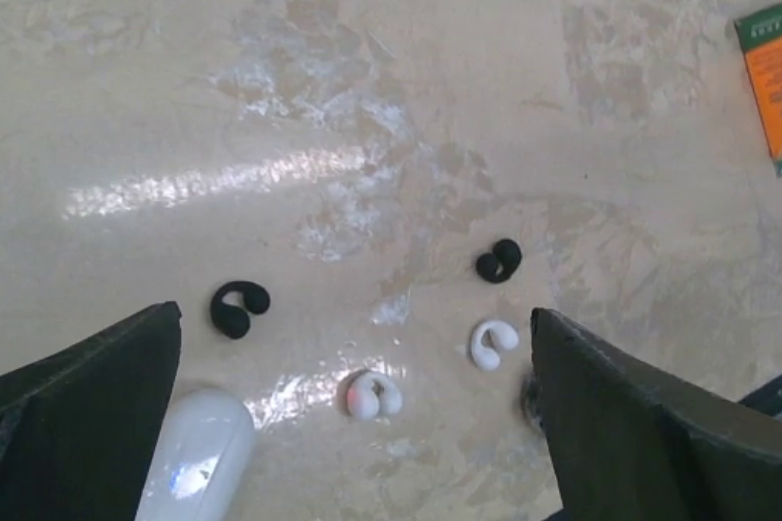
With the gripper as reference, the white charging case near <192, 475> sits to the left.
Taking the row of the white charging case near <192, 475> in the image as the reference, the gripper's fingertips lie above it.
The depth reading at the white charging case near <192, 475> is 231 millimeters.
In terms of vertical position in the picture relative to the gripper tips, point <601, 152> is further up.
